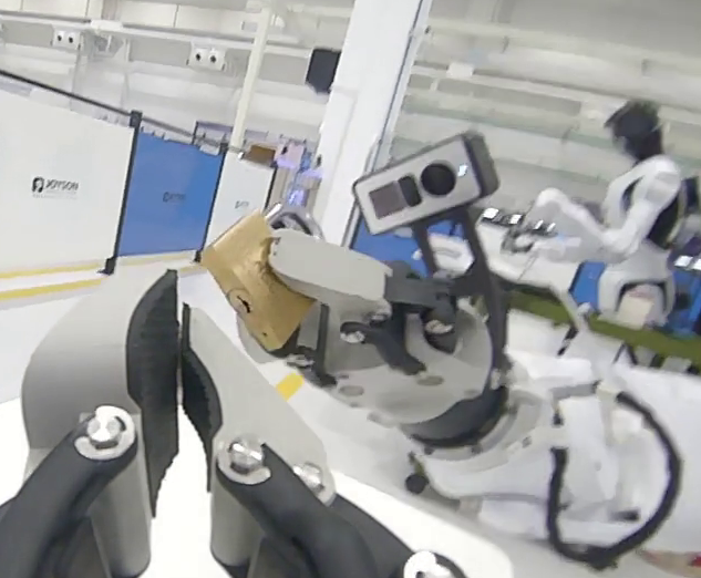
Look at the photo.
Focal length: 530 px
How far are the padlock at (260, 286) and the point at (205, 104) from each other? 7.44 m
what is distance of the point at (295, 58) to the camera 6.75 m
How far is the point at (552, 6) from me, looking through this camera? 6.75 m
Between the point at (205, 104) and the padlock at (260, 286), what's closest to the camera? The padlock at (260, 286)
The point at (163, 104) vs the point at (625, 315): is the first one nearer the camera? No
The point at (480, 508) — depth? 2.09 m
